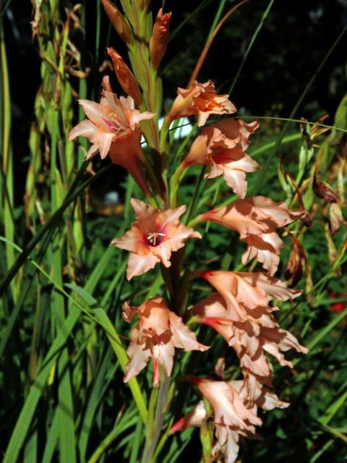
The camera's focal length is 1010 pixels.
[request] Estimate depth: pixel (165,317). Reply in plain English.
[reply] The camera is separated from pixel (165,317) by 57.8 centimeters.
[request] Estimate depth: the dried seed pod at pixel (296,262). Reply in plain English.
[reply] The camera is separated from the dried seed pod at pixel (296,262) by 68.2 centimeters.
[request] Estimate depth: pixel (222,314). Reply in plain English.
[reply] The camera is separated from pixel (222,314) by 61.2 centimeters.
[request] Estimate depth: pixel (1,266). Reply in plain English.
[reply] The camera is separated from pixel (1,266) by 76.8 centimeters.
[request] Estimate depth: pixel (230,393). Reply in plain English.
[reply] The camera is separated from pixel (230,393) by 61.9 centimeters.
